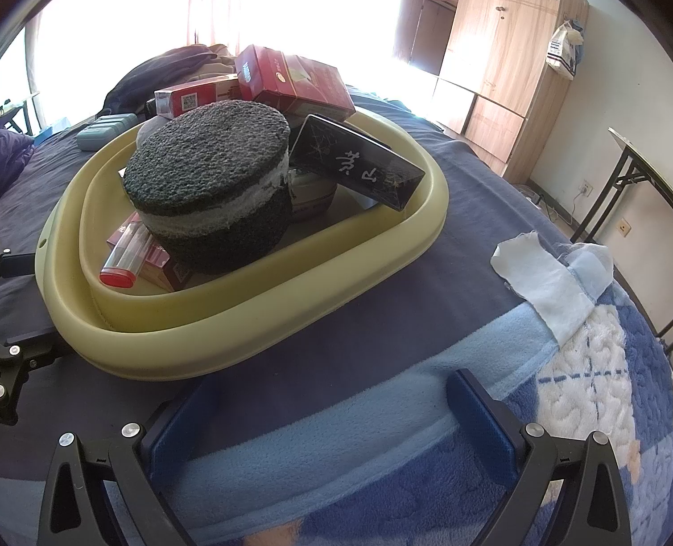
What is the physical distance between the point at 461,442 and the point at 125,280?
0.184m

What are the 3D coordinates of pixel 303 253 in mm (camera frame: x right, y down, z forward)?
(-14, -8, 120)

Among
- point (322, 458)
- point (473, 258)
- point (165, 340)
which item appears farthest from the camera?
point (473, 258)

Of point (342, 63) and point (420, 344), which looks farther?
point (342, 63)

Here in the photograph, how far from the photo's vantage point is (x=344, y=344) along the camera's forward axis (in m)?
0.148

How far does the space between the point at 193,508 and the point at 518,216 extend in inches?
13.32

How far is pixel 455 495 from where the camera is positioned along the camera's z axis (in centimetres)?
9.0

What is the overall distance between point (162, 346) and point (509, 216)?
28.8 cm

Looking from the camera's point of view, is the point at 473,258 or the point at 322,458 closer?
the point at 322,458

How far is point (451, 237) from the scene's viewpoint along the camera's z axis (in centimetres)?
20.3

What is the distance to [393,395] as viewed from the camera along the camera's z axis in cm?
12.8

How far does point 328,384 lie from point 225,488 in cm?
7.4

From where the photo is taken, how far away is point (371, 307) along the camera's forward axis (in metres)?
0.164

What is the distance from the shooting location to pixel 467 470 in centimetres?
9.9

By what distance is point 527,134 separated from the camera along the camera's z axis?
4.052 feet

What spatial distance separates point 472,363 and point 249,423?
12.1 centimetres

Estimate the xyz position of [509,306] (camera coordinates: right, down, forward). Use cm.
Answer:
(11.9, 2.1, 16.4)

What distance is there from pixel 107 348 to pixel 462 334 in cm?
17.8

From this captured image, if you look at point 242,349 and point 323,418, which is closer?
point 242,349

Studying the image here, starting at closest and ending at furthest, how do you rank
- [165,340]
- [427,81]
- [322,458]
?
[165,340] → [322,458] → [427,81]

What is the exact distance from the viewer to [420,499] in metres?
0.091

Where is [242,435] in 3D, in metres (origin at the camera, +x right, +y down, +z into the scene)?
(-0.044, 0.076, 0.110)

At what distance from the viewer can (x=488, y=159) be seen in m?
1.482
